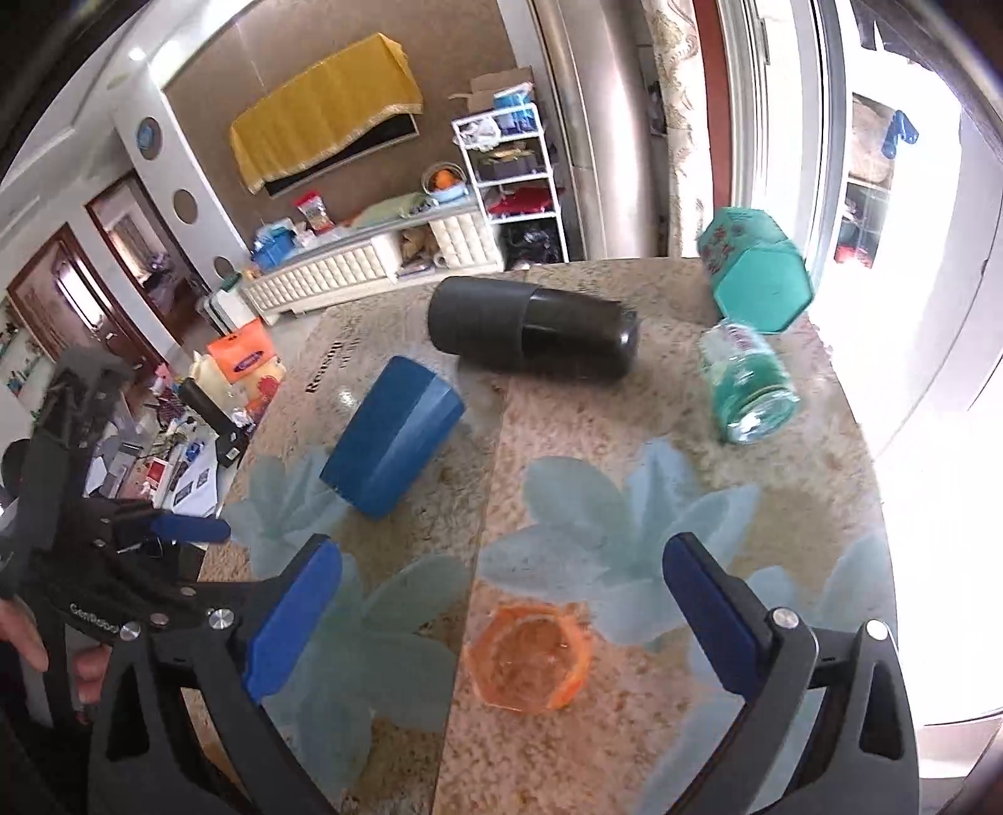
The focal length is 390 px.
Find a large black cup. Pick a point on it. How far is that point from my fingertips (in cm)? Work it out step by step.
Where the fingertips would meet: at (507, 531), depth ≈ 12.9 cm
Large black cup: at (533, 333), depth ≈ 29.4 cm
Ahead = object depth − fingertip depth = 29.4 − 12.9 = 16.5 cm
Right of the fingertips ≈ 2.2 cm
Down from the fingertips ≈ -10.8 cm
Total distance = √(ahead² + right² + down²) = √(16.5² + 2.2² + (-10.8)²) = 19.8 cm
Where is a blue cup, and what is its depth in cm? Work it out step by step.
Location: (392, 436)
Edges: (348, 502), (435, 373)
Size in pixels = √((435 − 348)² + (502 − 373)²) = 156 px
Actual size ≈ 11.4 cm
Depth = focal length × actual size / size in pixels = 390 × 11.4 / 156 = 28.5 cm
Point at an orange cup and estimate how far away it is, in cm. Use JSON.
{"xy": [530, 656], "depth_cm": 20.9}
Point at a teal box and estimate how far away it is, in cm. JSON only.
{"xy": [756, 279], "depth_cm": 26.4}
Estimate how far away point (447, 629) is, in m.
0.231
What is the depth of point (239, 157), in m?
1.395
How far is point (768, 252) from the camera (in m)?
0.239
